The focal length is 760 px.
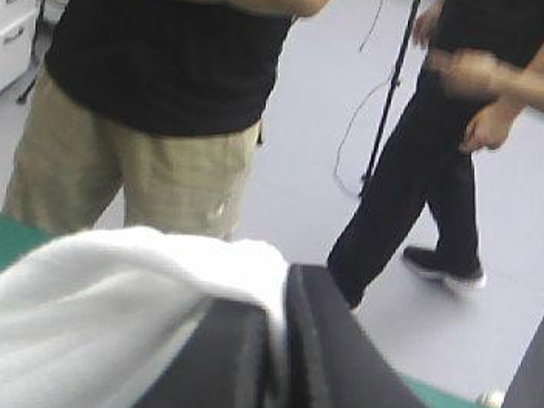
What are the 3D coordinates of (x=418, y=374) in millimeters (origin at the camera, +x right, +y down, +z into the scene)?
(378, 438, 2054)

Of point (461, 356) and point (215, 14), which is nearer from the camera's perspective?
point (215, 14)

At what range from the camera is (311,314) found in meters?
0.102

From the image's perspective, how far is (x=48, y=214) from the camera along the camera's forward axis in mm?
1219

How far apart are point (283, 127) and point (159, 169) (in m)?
1.914

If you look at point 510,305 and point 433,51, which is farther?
point 510,305

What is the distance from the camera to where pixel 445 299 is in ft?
7.776

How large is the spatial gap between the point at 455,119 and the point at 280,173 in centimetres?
113.0

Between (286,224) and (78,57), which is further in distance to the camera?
(286,224)

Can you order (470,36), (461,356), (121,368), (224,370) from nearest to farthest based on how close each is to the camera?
(224,370), (121,368), (470,36), (461,356)

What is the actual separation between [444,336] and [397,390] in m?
2.213

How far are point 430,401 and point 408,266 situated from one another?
1.591m

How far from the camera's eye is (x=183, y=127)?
3.537 feet

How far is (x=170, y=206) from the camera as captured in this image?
45.24 inches

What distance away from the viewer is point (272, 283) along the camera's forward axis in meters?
0.111

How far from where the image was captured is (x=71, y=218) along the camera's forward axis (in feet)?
4.041

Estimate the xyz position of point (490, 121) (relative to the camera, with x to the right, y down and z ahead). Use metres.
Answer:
(0.418, -0.158, 1.456)

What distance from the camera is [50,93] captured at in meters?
1.139

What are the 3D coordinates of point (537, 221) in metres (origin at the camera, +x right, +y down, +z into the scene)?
(1.014, 0.064, 2.965)

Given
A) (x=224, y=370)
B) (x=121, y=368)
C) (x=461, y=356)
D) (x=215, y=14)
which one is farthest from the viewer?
(x=461, y=356)

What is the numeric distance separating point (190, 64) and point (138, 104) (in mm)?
102

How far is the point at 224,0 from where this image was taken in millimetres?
880

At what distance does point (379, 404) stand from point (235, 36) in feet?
3.123
